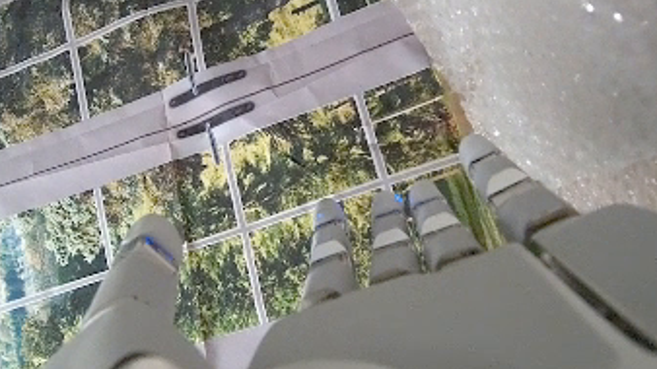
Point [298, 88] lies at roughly 57.9 cm from the camera.
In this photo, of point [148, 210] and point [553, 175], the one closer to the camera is point [553, 175].
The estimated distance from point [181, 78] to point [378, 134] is 29.2 cm.
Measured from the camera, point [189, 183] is 59.8 cm away.
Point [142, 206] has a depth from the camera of 60.0 cm.
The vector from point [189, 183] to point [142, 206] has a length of 7.4 cm.
